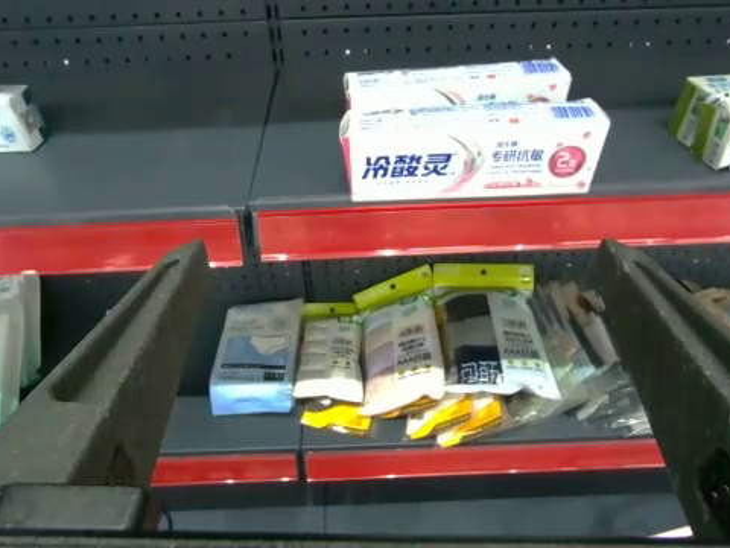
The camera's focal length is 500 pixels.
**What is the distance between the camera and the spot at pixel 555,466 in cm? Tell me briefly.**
The scene depth at the spot at pixel 555,466 is 72.7cm.

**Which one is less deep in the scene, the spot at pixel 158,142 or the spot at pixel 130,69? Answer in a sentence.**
The spot at pixel 158,142 and the spot at pixel 130,69 differ in depth, and the closer of them is the spot at pixel 158,142.

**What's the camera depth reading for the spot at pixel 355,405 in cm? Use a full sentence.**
The camera's distance to the spot at pixel 355,405 comes out to 73.0cm.

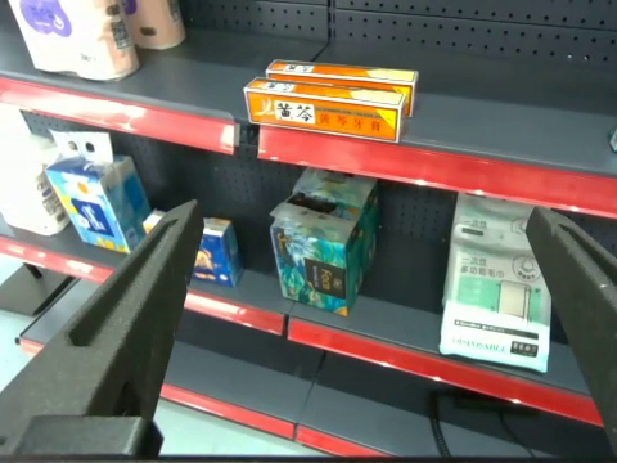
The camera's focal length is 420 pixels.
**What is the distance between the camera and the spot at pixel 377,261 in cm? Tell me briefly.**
The scene depth at the spot at pixel 377,261 is 85.7cm.

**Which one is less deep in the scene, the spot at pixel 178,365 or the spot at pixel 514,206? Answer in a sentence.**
The spot at pixel 178,365 and the spot at pixel 514,206 differ in depth, and the closer of them is the spot at pixel 514,206.

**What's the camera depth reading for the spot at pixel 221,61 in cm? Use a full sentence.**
The camera's distance to the spot at pixel 221,61 comes out to 64.7cm.

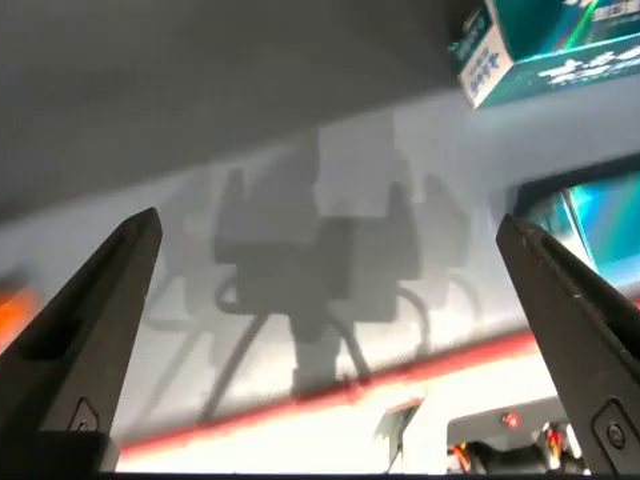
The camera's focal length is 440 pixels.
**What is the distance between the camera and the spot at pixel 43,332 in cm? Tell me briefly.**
The scene depth at the spot at pixel 43,332 is 8.2cm.

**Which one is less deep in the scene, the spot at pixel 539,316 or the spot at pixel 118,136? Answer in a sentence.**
The spot at pixel 539,316 and the spot at pixel 118,136 differ in depth, and the closer of them is the spot at pixel 539,316.

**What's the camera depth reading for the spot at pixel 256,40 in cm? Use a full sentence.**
The camera's distance to the spot at pixel 256,40 comes out to 27.0cm.

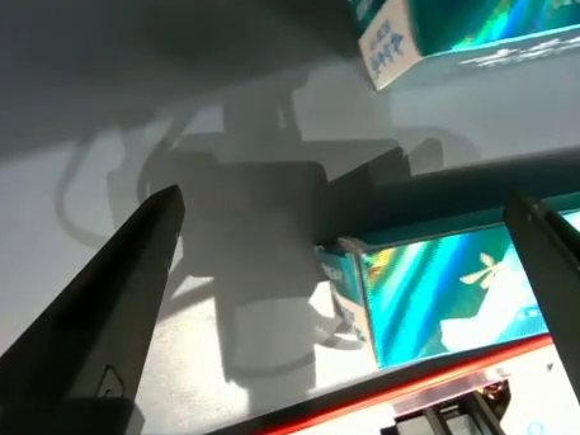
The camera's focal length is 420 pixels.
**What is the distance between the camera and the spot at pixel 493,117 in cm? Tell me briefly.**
The scene depth at the spot at pixel 493,117 is 17.1cm.

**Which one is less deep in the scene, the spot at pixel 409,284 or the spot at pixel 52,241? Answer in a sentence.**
The spot at pixel 409,284 and the spot at pixel 52,241 differ in depth, and the closer of them is the spot at pixel 409,284.

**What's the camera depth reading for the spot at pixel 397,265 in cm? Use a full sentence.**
The camera's distance to the spot at pixel 397,265 comes out to 12.9cm.

